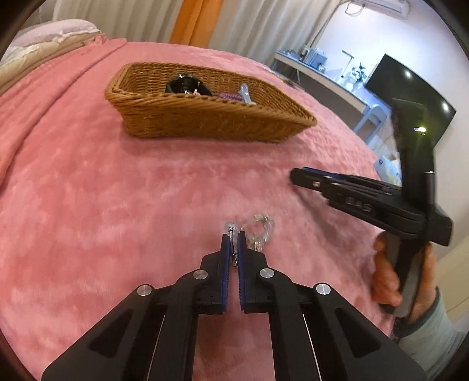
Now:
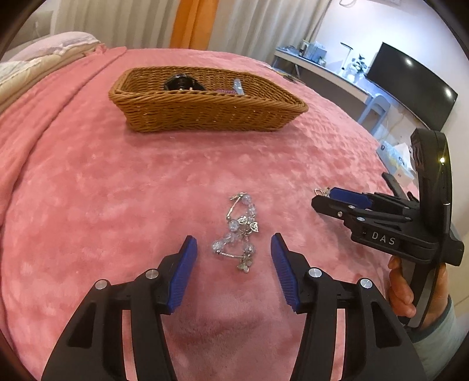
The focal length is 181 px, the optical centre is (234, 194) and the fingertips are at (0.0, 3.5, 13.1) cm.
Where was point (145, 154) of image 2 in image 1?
[143, 165]
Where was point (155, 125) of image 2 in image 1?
[155, 131]
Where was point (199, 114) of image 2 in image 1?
[204, 121]
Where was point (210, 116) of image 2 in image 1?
[215, 124]
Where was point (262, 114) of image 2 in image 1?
[270, 126]
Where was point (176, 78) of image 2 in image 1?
[180, 78]
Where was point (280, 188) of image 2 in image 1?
[288, 209]
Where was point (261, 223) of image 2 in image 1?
[271, 250]
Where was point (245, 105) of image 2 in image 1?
[256, 116]
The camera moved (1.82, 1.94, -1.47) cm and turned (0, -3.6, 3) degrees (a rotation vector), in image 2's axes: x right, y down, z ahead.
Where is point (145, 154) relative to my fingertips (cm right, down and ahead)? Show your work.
Match in image 1: (143, 165)
Lens distortion: too large to triangulate
Depth ≈ 17.6 cm
Right of the camera ≈ -9.6 cm
Down from the camera ≈ -4.3 cm
From the fingertips = (right, down, depth) − fingertips = (-9.6, -4.3, 17.6) − (0.0, 3.5, 13.1) = (-9.6, -7.8, 4.5) cm
Between the fingers? no
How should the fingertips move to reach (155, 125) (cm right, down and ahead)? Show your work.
Match in image 1: (155, 131)
Lens distortion: too large to triangulate
Depth ≈ 19.7 cm
Right of the camera ≈ -9.7 cm
Down from the camera ≈ -8.4 cm
From the fingertips = (right, down, depth) − fingertips = (-9.7, -8.4, 19.7) − (0.0, 3.5, 13.1) = (-9.7, -11.9, 6.6) cm
Between the fingers? no
